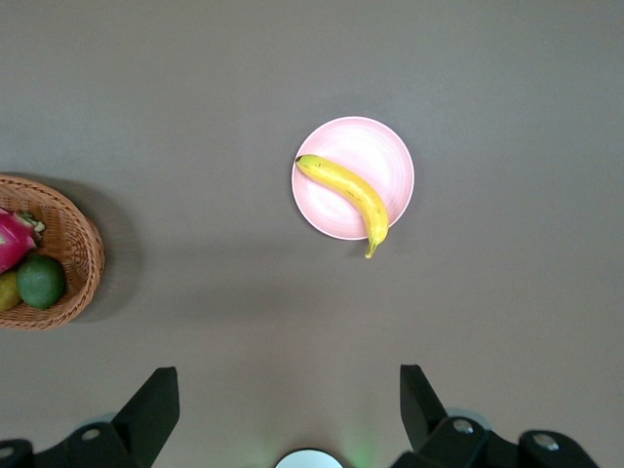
1. camera to point [492, 230] distance pls
Measure in cm. Just the number.
64.4
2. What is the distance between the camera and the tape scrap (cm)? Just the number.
tape scrap not found
3. What's the z-distance of point [97, 340] from the camera (cm)? Just the number.
68.5
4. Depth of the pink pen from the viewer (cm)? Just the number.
no pink pen visible
5. Where in the image do you see a banana, and how far from the camera (in cm)?
[349, 191], 60.0 cm
